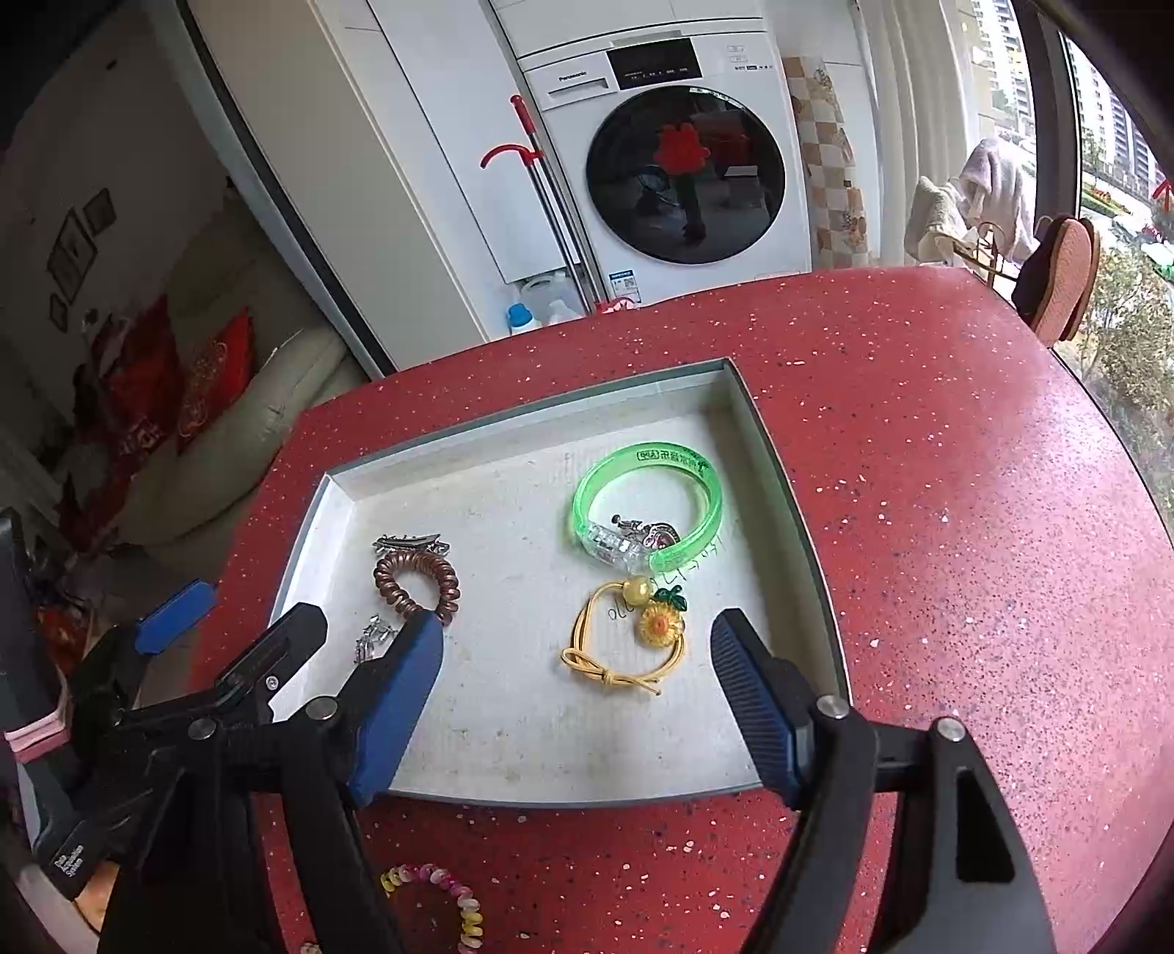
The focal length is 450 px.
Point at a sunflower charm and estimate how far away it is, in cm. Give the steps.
Location: (662, 624)
Edges: (659, 647), (665, 588)
Size in pixels = sqrt((665 - 659)^2 + (647 - 588)^2) = 59 px
True size: about 2.5 cm
Distance from the camera = focal length * true size / size in pixels = 450 * 2.5 / 59 = 19.1 cm
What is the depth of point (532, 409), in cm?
26.6
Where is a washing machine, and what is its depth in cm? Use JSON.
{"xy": [670, 127], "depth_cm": 76.1}
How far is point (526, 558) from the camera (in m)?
0.238
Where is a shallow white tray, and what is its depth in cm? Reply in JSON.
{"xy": [511, 726], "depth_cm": 18.3}
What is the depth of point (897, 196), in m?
0.684
